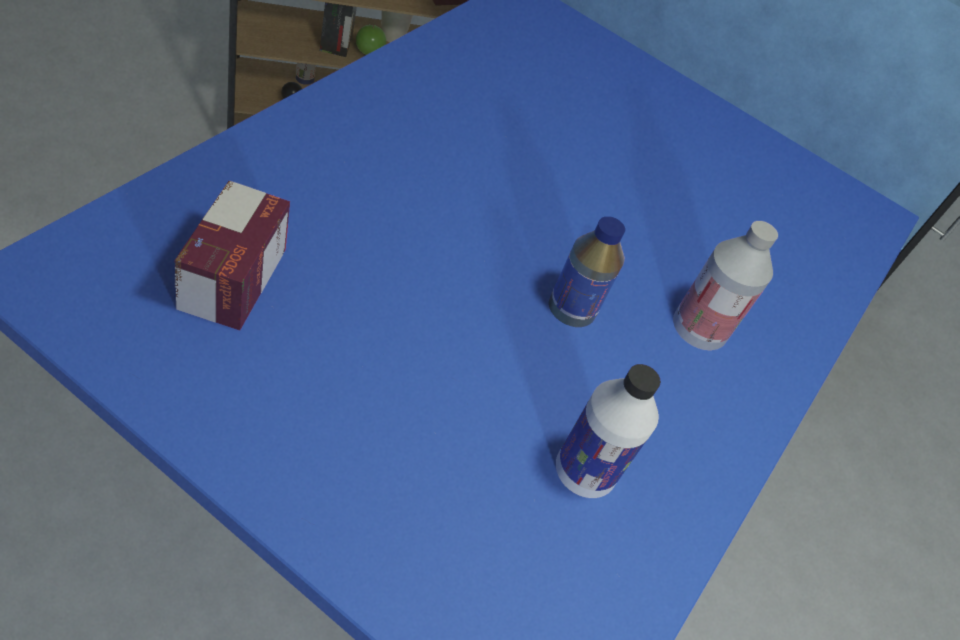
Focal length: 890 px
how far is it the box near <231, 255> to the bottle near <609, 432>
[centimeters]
40.2
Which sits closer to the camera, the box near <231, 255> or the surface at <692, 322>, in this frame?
box near <231, 255>
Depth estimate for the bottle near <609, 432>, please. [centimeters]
80.2
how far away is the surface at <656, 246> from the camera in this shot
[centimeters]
114.7
